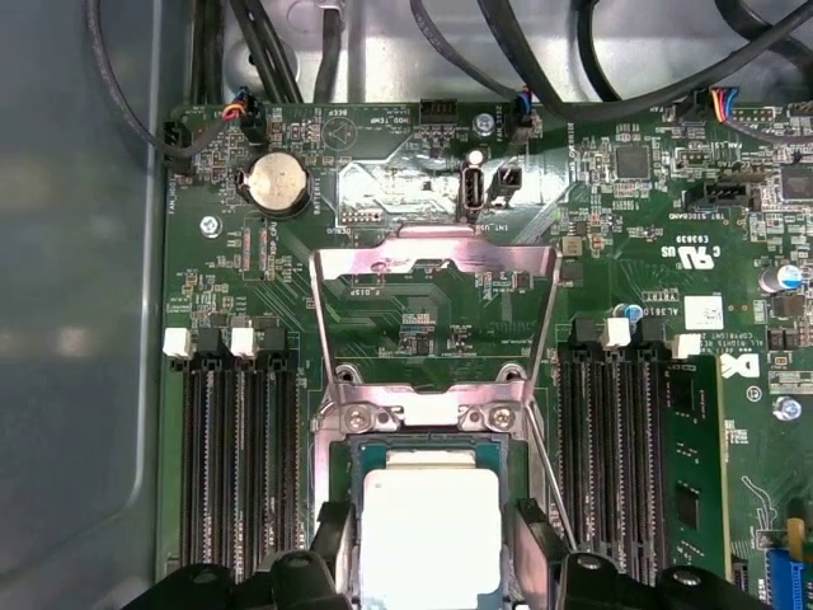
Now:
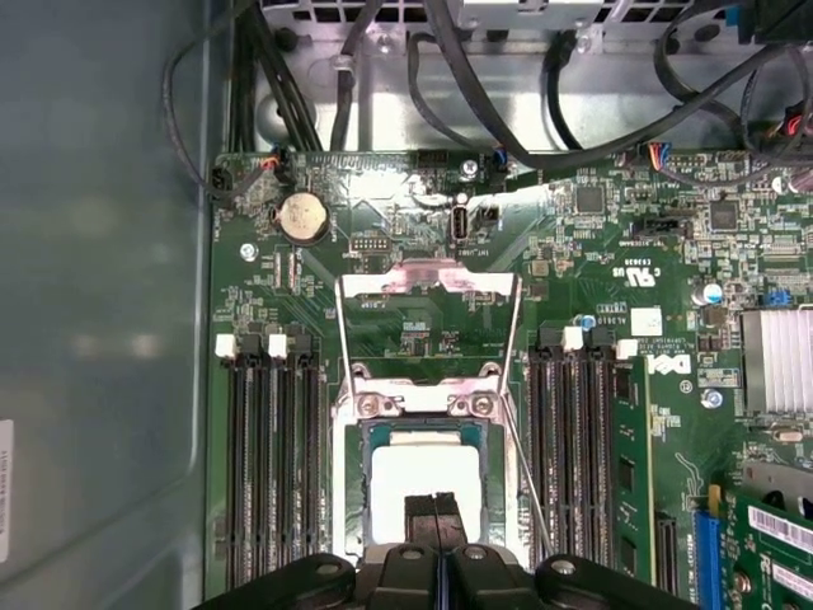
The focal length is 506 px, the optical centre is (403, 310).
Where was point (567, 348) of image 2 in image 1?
[610, 345]
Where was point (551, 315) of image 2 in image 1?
[586, 305]
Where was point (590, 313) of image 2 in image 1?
[634, 302]
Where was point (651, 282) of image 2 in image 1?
[708, 264]
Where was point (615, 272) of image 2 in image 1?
[664, 252]
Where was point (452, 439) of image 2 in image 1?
[465, 459]
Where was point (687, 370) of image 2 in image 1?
[756, 373]
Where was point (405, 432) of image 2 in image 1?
[406, 451]
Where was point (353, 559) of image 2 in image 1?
out of view
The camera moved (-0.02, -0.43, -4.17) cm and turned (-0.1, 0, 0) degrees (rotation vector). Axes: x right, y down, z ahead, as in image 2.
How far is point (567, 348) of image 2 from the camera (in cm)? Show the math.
Match in image 1: (610, 345)
Lens distortion: small
Corrected for the turn = (610, 345) rotated by (0.1, 0, 0) degrees = (610, 344)
Parallax in x = 610 - 567 = 43 px
Pixels from centre = 610 - 403 = 207 px
Depth = (focal length × move right - pixels from centre × move ahead) / parallax = (506 × (-0.02) - 207 × (-4.17)) / 43 = (-10.12 - (-863.19)) / 43 = 853.07 / 43 = 19.8 cm
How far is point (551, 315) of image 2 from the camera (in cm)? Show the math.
Match in image 1: (586, 305)
Lens distortion: small
Corrected for the turn = (586, 305) rotated by (0.1, 0, 0) degrees = (586, 304)
Parallax in x = 586 - 551 = 35 px
Pixels from centre = 586 - 403 = 183 px
Depth = (focal length × move right - pixels from centre × move ahead) / parallax = (506 × (-0.02) - 183 × (-4.17)) / 35 = (-10.12 - (-763.11)) / 35 = 752.99 / 35 = 21.5 cm
